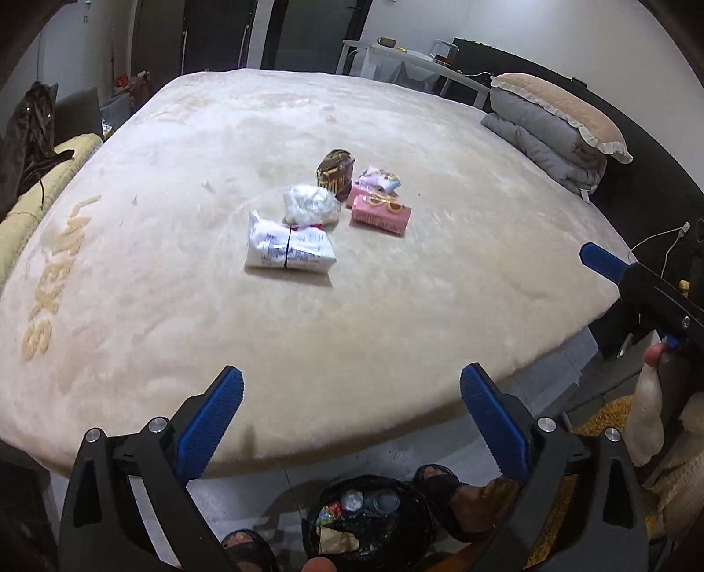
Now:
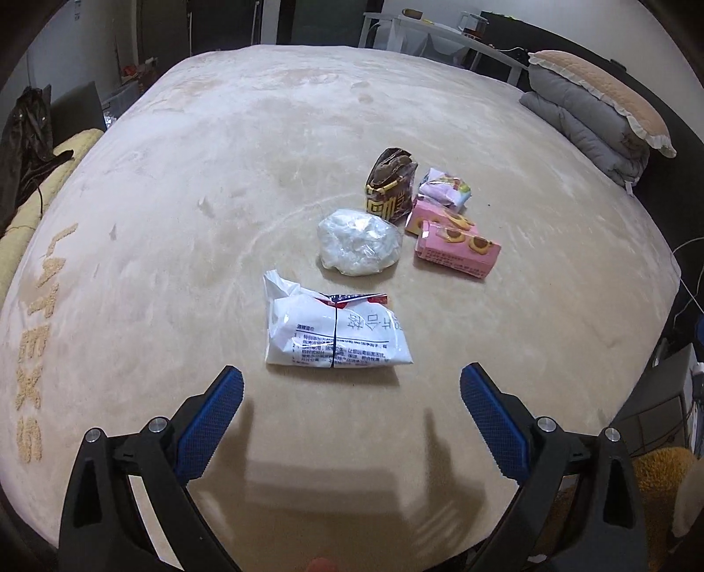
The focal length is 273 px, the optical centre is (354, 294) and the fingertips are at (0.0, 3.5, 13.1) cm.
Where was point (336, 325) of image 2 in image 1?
[290, 237]
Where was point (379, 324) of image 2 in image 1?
[315, 238]
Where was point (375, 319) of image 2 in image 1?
[313, 236]
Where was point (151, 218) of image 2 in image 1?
[166, 192]
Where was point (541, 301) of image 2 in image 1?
[456, 255]
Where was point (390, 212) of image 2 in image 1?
[333, 190]
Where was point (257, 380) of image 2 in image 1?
[237, 278]
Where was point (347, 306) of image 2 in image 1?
[297, 230]
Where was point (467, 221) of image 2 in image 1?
[391, 198]
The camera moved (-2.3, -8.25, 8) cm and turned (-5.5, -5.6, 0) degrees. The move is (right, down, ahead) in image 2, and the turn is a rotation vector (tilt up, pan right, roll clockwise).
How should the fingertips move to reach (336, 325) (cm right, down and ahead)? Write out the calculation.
Same point in image 1: (290, 237)
Lens distortion: small
Corrected for the turn = (290, 237) rotated by (5.5, 5.6, 0) degrees = (316, 210)
Shift in y = 210 − 325 = -115 px
Pixels from centre = 210 − 294 = -84 px
Depth = (focal length × move down − pixels from centre × move ahead) ÷ shift = (273 × (-8.25) − (-84) × 8) ÷ (-115) = (-2252.25 − (-672)) ÷ (-115) = -1580.25 ÷ (-115) = 13.7 cm
Right of the camera = (x − centre x) × depth ÷ focal length = (336 − 354) × 13.7 ÷ 273 = -0.9 cm
Down from the camera = (y − centre y) × depth ÷ focal length = (325 − 294) × 13.7 ÷ 273 = 1.6 cm
From the fingertips = (right, down, depth) − fingertips = (-0.9, 1.6, 13.7) − (0.0, 3.5, 13.1) = (-0.9, -1.9, 0.6) cm
Between the fingers? maybe
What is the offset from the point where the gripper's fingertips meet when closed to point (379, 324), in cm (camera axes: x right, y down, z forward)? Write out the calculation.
Same point in image 1: (315, 238)
Lens distortion: small
Corrected for the turn = (315, 238) rotated by (5.5, 5.6, 0) degrees = (341, 211)
Shift in y = 211 − 324 = -113 px
Pixels from centre = 211 − 294 = -83 px
Depth = (focal length × move down − pixels from centre × move ahead) ÷ shift = (273 × (-8.25) − (-83) × 8) ÷ (-113) = (-2252.25 − (-664)) ÷ (-113) = -1588.25 ÷ (-113) = 14.1 cm
Right of the camera = (x − centre x) × depth ÷ focal length = (379 − 354) × 14.1 ÷ 273 = 1.3 cm
Down from the camera = (y − centre y) × depth ÷ focal length = (324 − 294) × 14.1 ÷ 273 = 1.5 cm
From the fingertips = (right, down, depth) − fingertips = (1.3, 1.5, 14.1) − (0.0, 3.5, 13.1) = (1.3, -2.0, 1.0) cm
Between the fingers? maybe
